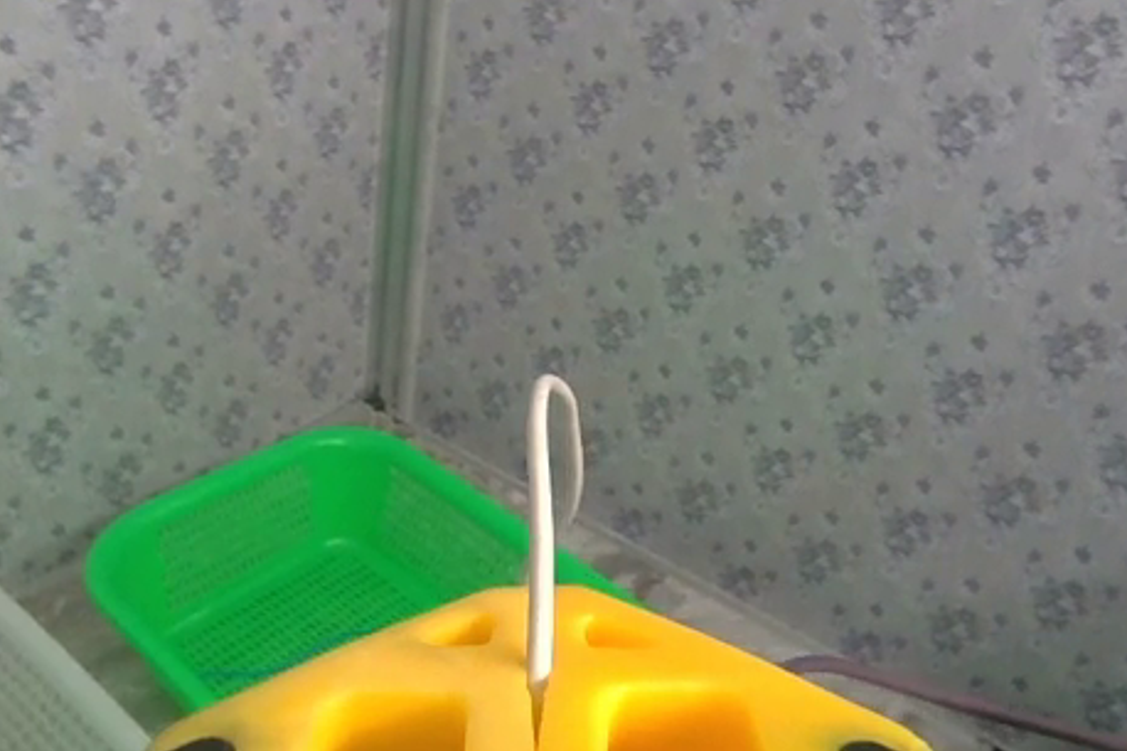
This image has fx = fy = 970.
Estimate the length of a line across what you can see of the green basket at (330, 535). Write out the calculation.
True size ≈ 26.6 cm
Edges: (114, 625), (466, 485)
Apparent size = √((466 − 114)² + (625 − 485)²) = 379 px
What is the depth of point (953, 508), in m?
0.745
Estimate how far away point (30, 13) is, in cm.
60.9
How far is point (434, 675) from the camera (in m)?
0.073
